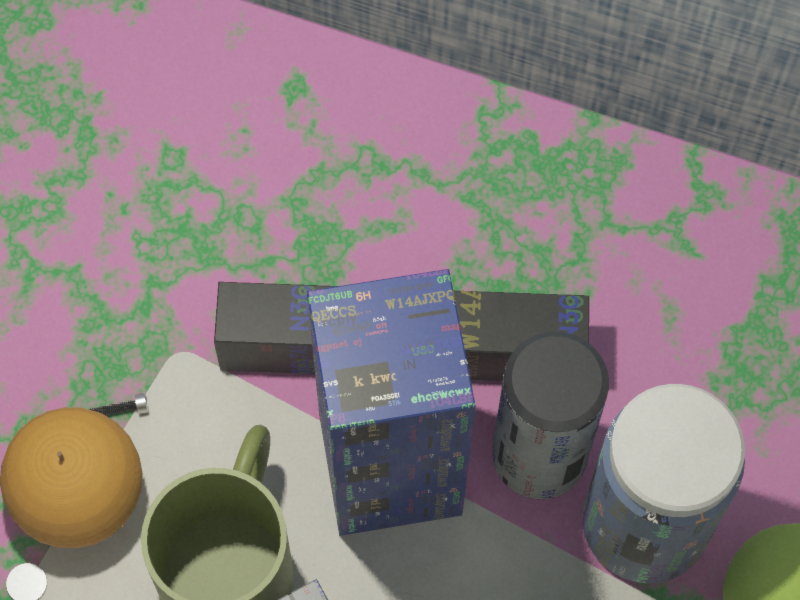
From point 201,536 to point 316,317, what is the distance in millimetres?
213

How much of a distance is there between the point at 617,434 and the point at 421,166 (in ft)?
0.894

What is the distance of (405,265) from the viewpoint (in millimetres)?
1238

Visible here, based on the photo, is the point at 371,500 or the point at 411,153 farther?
the point at 411,153

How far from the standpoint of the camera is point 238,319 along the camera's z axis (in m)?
1.174

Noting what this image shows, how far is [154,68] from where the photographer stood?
1.283 metres

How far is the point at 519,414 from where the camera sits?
1.070 meters

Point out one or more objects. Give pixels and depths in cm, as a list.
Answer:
- box (392, 399): 100.2 cm
- bolt (128, 405): 119.9 cm

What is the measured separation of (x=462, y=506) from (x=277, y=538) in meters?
0.102

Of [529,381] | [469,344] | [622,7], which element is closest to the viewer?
[529,381]

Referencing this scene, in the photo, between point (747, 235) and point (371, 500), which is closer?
point (371, 500)

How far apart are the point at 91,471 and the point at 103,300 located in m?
0.139

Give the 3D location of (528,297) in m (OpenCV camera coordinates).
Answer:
(0.071, -0.001, 1.180)

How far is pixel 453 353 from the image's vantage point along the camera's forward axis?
1.010 meters

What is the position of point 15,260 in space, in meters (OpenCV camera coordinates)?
(-0.222, -0.023, 1.238)

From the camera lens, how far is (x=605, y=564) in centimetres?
116.6

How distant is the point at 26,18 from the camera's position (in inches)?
50.95

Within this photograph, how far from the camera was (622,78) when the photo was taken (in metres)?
1.464
